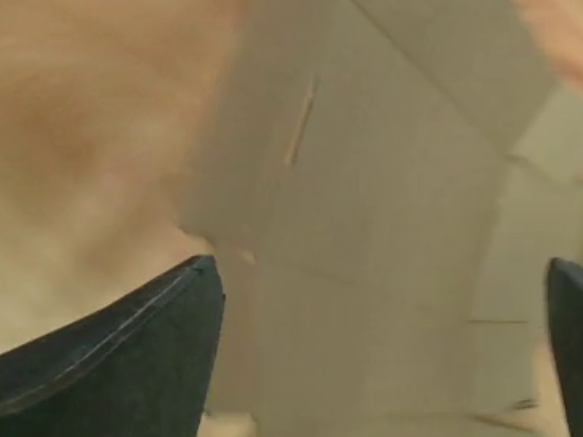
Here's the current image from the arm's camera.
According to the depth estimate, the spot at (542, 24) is 377 mm from the camera.
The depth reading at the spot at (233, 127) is 359 mm.
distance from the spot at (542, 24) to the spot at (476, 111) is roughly 69 mm
